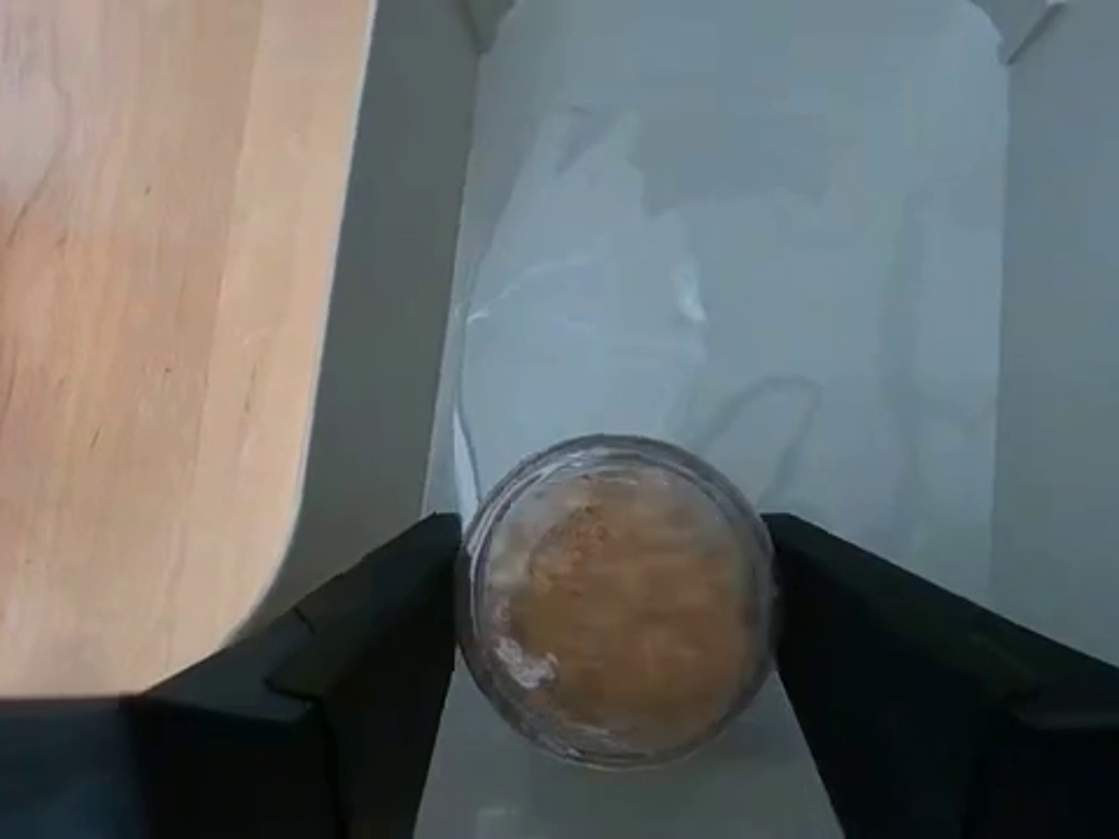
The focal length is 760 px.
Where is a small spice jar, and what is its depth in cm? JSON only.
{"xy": [614, 602], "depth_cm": 8.3}
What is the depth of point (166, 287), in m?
0.194
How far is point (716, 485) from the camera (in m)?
0.087
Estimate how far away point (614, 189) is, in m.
0.179
